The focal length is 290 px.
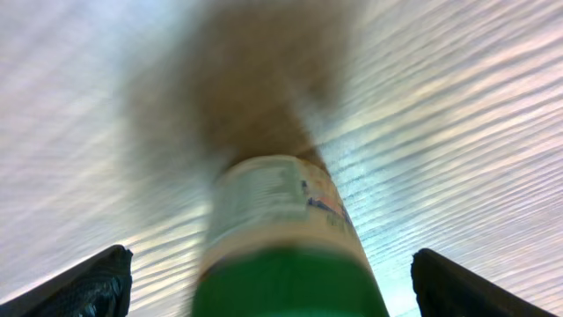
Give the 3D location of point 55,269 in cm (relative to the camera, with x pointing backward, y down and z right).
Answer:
(-15.9, 6.3, -12.6)

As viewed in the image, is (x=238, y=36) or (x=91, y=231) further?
(x=91, y=231)

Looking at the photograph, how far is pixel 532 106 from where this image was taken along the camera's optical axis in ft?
0.441

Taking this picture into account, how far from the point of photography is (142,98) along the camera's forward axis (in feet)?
0.386

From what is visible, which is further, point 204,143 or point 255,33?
point 204,143

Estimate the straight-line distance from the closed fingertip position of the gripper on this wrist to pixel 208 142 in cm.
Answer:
6.3

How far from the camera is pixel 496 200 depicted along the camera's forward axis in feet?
0.529

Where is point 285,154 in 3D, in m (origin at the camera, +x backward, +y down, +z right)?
(-0.136, -0.001, 0.003)

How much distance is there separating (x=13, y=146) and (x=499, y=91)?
0.218 metres

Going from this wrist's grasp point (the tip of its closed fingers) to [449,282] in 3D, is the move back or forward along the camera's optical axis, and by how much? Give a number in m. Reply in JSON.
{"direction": "back", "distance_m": 0.020}

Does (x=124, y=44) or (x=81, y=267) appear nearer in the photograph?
(x=81, y=267)

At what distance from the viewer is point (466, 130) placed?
138 mm

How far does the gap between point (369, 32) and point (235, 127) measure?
0.068 m

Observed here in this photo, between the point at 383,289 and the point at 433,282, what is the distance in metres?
0.123

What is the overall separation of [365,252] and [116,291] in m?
0.135

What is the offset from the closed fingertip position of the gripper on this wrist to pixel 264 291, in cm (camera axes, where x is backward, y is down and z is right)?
(2.3, -0.1, -0.4)

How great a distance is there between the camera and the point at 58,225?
145 millimetres

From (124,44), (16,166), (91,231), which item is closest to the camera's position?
(124,44)

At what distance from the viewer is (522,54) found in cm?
12.2

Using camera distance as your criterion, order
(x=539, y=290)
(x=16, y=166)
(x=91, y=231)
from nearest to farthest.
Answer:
(x=16, y=166) → (x=91, y=231) → (x=539, y=290)

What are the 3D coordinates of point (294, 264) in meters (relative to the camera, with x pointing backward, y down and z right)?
(-0.078, 0.029, 0.004)

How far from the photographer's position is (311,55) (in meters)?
0.115

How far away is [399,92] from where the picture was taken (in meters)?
0.126

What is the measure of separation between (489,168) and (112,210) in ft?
0.648

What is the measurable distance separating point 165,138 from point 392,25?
0.348 ft

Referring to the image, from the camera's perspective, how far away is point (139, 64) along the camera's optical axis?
0.365 feet

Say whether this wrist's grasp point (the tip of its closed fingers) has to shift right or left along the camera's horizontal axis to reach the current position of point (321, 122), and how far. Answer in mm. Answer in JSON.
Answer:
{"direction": "right", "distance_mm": 19}
